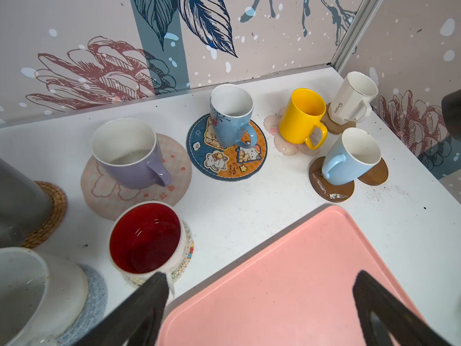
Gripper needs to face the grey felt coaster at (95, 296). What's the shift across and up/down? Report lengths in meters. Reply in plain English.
The end effector points straight at the grey felt coaster at (95, 296) after shifting 0.221 m to the left and 0.174 m down.
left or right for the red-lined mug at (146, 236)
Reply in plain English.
With respect to the fingers, the red-lined mug at (146, 236) is located on the left.
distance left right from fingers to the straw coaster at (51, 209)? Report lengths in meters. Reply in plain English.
The side-to-side move that centers the gripper on the straw coaster at (51, 209) is 0.319 m to the left.
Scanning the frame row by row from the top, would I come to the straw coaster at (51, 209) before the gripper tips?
Yes.
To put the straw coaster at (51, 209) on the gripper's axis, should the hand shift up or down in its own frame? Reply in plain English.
In the gripper's own frame, pointing straight at the straw coaster at (51, 209) requires the gripper to move down.
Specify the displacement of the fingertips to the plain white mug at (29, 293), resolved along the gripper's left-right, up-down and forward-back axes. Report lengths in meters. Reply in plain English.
The gripper-frame move from the fingertips to the plain white mug at (29, 293) is 0.285 m to the left, 0.149 m down and 0.087 m forward.
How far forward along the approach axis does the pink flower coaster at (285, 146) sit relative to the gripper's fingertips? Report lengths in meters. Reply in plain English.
The approach depth from the fingertips to the pink flower coaster at (285, 146) is about 0.386 m.
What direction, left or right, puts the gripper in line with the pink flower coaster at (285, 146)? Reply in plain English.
Aligning the TCP with the pink flower coaster at (285, 146) requires a shift to the right.
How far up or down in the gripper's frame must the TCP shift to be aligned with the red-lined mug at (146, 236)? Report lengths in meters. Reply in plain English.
The up/down offset of the red-lined mug at (146, 236) from the tool axis, in the tool frame, is 0.138 m down.
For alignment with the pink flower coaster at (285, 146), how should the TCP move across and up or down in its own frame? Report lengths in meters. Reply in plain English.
The sideways and vertical offset from the gripper's axis to the pink flower coaster at (285, 146) is 0.066 m to the right and 0.082 m down.
